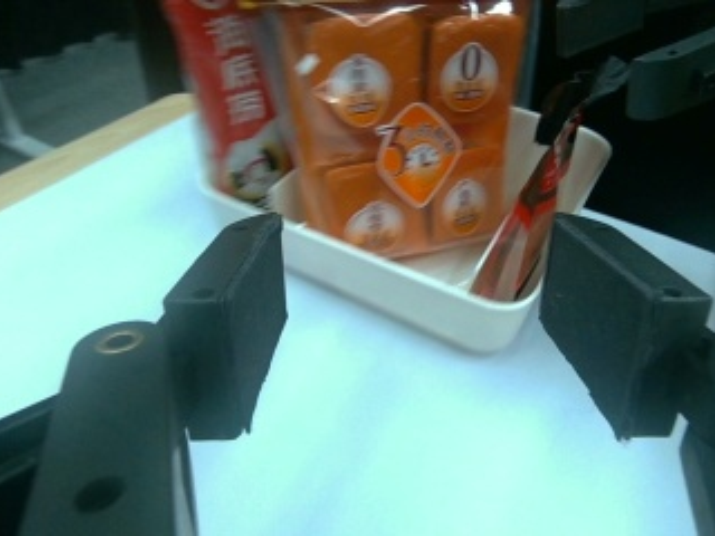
Is the smaller dark red packet near (521, 224) farther from the camera than pixel (512, 128), or is it the other way around?
=> pixel (512, 128)
Between pixel (349, 128) and pixel (620, 423), which is at greater depth?
=> pixel (349, 128)
camera to pixel (331, 447) distance pls
I need it in inches. No need to be exact. Don't use digits.
=> ten inches
